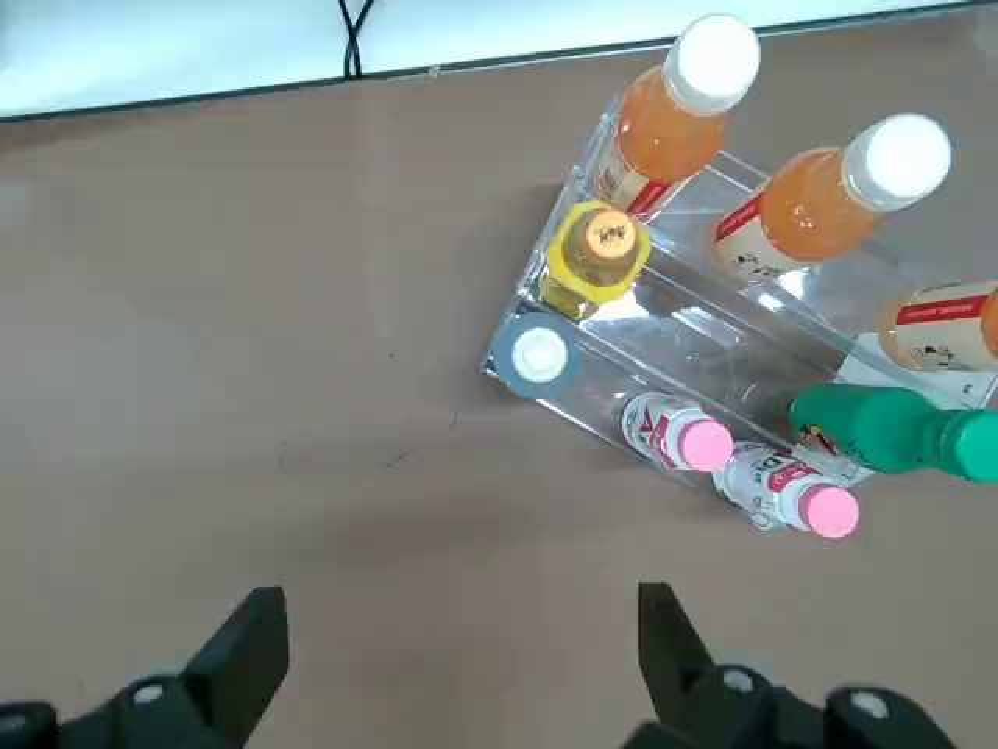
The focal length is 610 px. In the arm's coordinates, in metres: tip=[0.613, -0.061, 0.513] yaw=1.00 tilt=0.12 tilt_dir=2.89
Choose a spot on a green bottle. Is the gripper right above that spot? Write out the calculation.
Green bottle: at (884, 428)
Going straight down, the gripper lands at: (512, 426)
Offset right in the picture ≈ 0.270 m
Offset up in the picture ≈ 0.016 m
Picture right, in the arm's axes = (cos(yaw), sin(yaw)) = (cos(1.00), sin(1.00)) = (0.540, 0.841)
Picture up, in the arm's axes = (-sin(yaw), cos(yaw)) = (-0.841, 0.540)
Move = offset right · picture right + offset up · picture up = 0.270 · (0.540, 0.841) + 0.016 · (-0.841, 0.540) = (0.132, 0.236) m
Goal = tip + move = (0.613, -0.061) + (0.132, 0.236) = (0.745, 0.175) m
Length of the move = √(0.132² + 0.236²) = 0.270 m
Lined up (within 0.02 m)? 0.270 ≥ 0.02, so no
